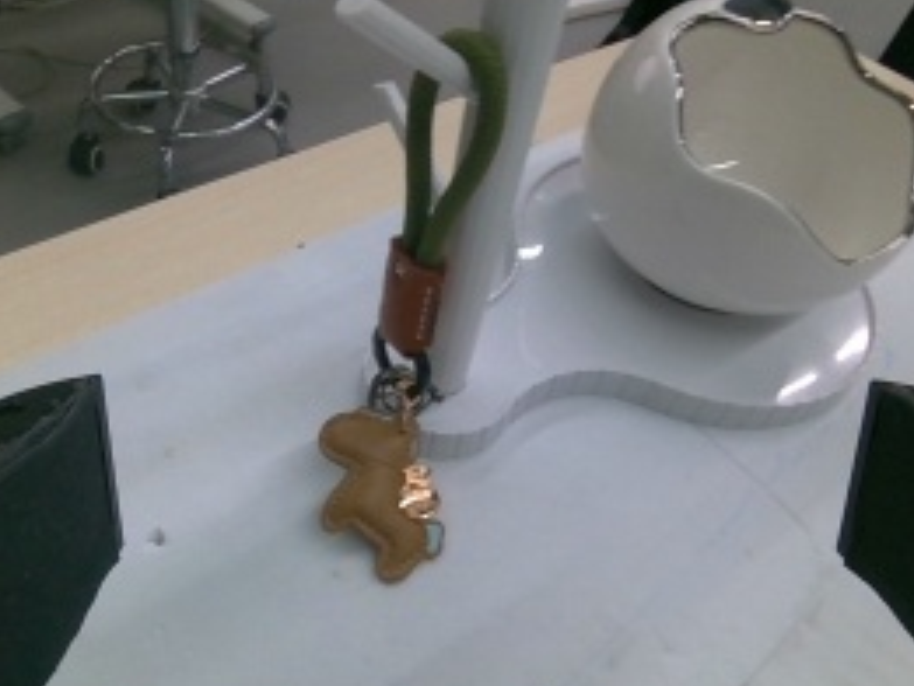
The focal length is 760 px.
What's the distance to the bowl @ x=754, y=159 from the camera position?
Around 0.342 m
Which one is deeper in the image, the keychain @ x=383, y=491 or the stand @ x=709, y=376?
The stand
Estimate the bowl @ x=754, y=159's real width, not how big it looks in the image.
Around 0.125 m
